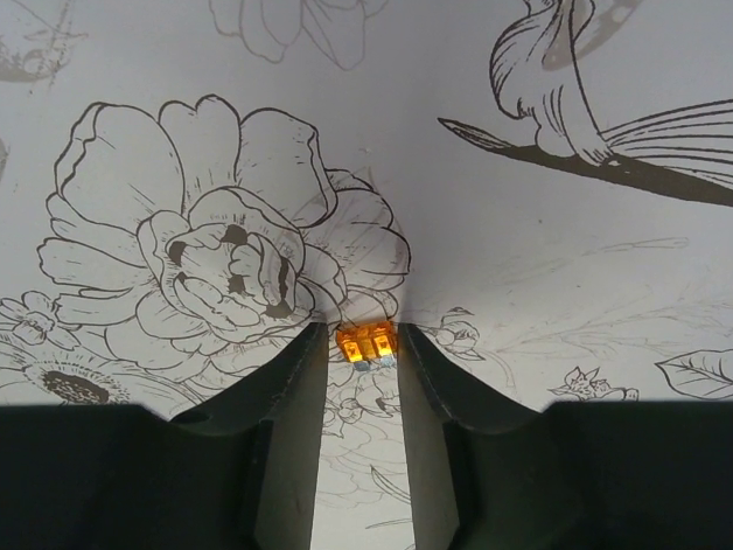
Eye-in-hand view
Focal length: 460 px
<question>Compared with the surface at (553, 322), is the surface at (90, 144) farther from the camera? Yes or no?</question>
<answer>No.</answer>
<question>Need the closer of the surface at (518, 349) and the surface at (58, 182) to the camera.</question>
<answer>The surface at (58, 182).</answer>
<question>What depth would a depth sensor at the camera report for the surface at (69, 220)? Report lengths in m.</question>
<answer>0.131 metres.</answer>
<question>Camera-to-surface at (423, 127) range? Report lengths in m.</question>
<answer>0.117 metres.</answer>
